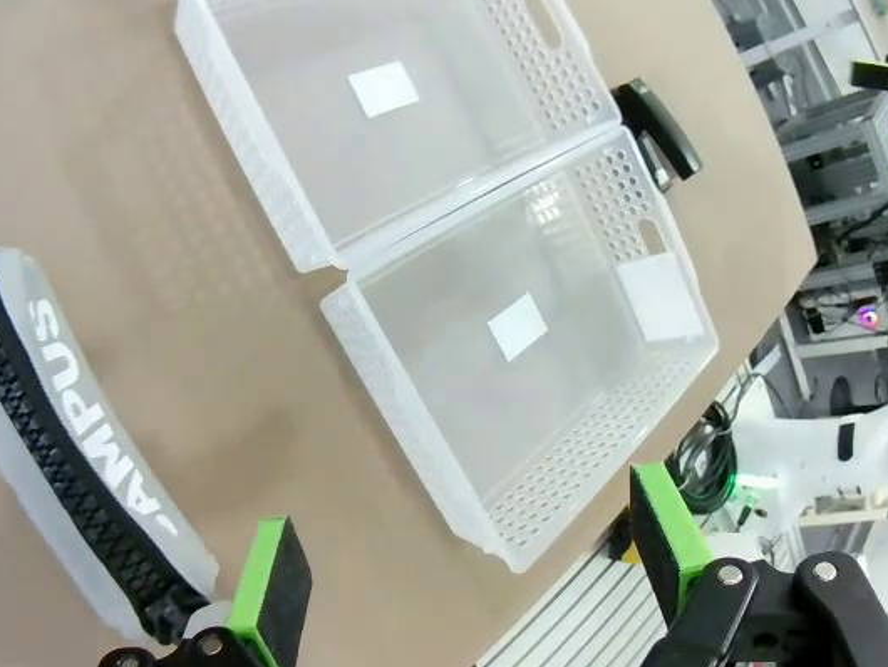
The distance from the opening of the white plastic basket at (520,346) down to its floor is 7.1 centimetres.
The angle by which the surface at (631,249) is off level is 86°.
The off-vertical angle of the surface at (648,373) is 6°.
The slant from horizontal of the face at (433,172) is 0°.
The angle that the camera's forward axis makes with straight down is 34°.
